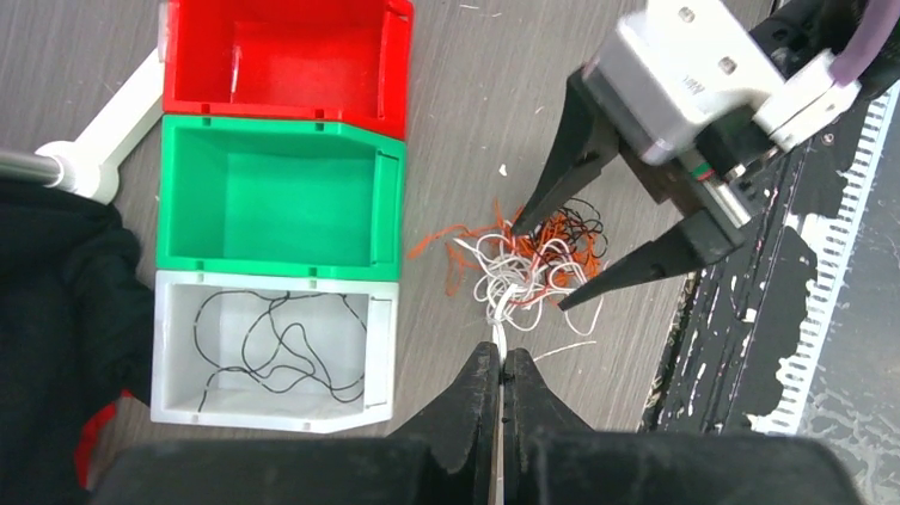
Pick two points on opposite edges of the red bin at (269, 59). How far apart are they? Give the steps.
Actual size ~ 18.5 cm
Edges: (166, 57), (408, 70)
Apparent size = sqrt((408 - 166)**2 + (70 - 57)**2) = 242 px
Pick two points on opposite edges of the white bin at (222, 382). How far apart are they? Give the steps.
Actual size ~ 18.4 cm
Edges: (155, 347), (393, 360)
Apparent size = sqrt((393 - 155)**2 + (360 - 347)**2) = 238 px
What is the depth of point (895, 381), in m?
0.48
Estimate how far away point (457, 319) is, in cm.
47.9
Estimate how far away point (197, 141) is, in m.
0.42
